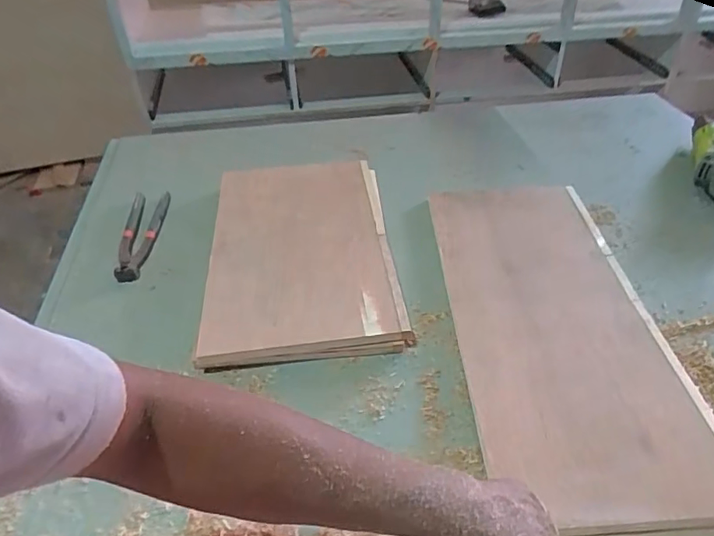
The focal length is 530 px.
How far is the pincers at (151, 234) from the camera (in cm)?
83.3
